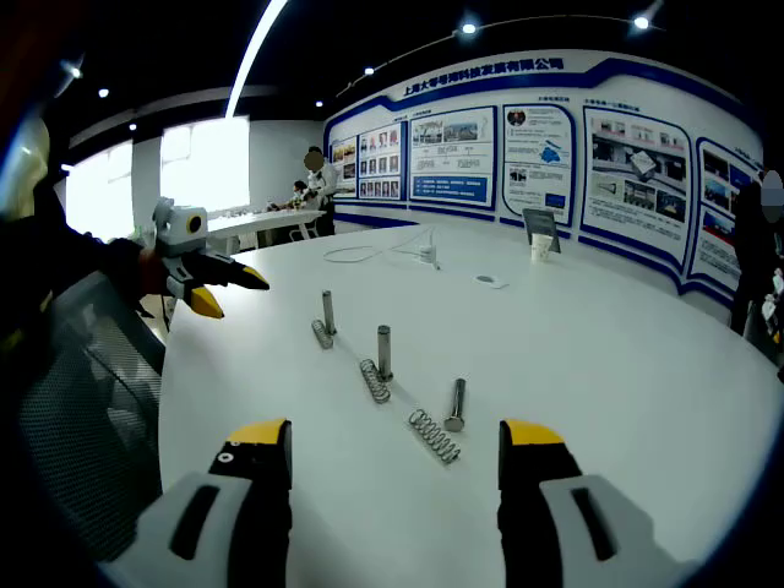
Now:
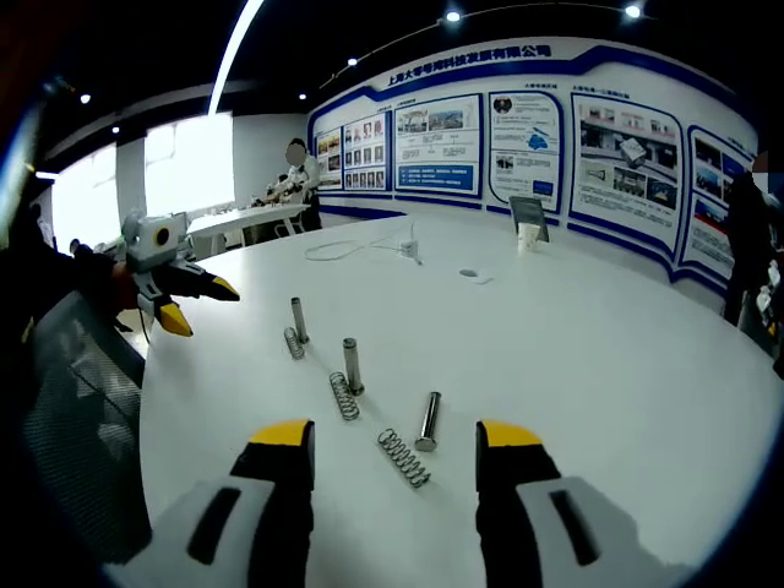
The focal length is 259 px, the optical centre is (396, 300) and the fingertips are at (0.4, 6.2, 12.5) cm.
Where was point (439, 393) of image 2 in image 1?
[464, 380]
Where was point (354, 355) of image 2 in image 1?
[386, 343]
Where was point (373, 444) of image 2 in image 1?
[404, 424]
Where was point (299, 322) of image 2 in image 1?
[328, 315]
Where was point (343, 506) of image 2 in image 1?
[372, 484]
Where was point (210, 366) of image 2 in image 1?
[235, 354]
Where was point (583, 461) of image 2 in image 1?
[595, 453]
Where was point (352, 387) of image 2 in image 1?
[382, 374]
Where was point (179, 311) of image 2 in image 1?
[210, 294]
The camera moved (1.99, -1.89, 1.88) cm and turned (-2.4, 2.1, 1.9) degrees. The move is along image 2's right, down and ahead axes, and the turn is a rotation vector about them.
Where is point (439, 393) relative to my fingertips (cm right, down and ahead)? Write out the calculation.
Same point in image 1: (464, 380)
Lens distortion: small
With the camera's turn undone = (464, 380) rotated by (2.4, -2.1, -1.9) degrees = (456, 366)
Shift in y = 366 - 393 = -27 px
Pixels from centre = 366 - 300 = 66 px
Depth = (focal length * move down - pixels from centre * move ahead) / shift = (259 * (-1.89) - 66 * 1.88) / (-27) = (-489.51 - 124.08) / (-27) = -613.59 / (-27) = 22.7 cm
Right of the camera ~ 4.0 cm
Down from the camera ~ 8.6 cm
From the fingertips = (right, down, depth) - fingertips = (4.0, 8.6, 22.7) - (0.4, 6.2, 12.5) = (3.6, 2.4, 10.2) cm
Would closing now pinch that exact spot? no
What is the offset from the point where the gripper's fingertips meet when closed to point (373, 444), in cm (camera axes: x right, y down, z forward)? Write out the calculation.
Same point in image 1: (404, 424)
Lens distortion: too large to triangulate
Depth ~ 18.3 cm
Right of the camera ~ -1.9 cm
Down from the camera ~ 11.4 cm
From the fingertips = (right, down, depth) - fingertips = (-1.9, 11.4, 18.3) - (0.4, 6.2, 12.5) = (-2.3, 5.2, 5.8) cm
Would closing now pinch that exact spot? no
